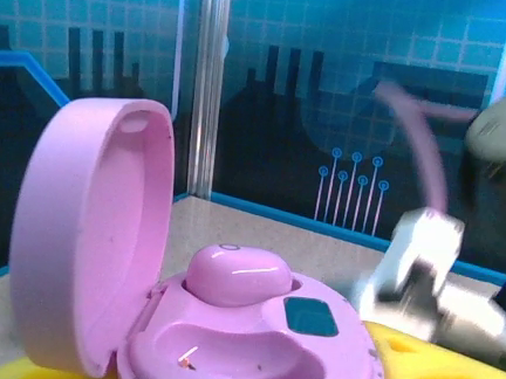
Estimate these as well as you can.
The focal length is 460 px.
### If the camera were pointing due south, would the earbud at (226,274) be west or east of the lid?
West

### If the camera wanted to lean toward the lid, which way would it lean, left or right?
Left

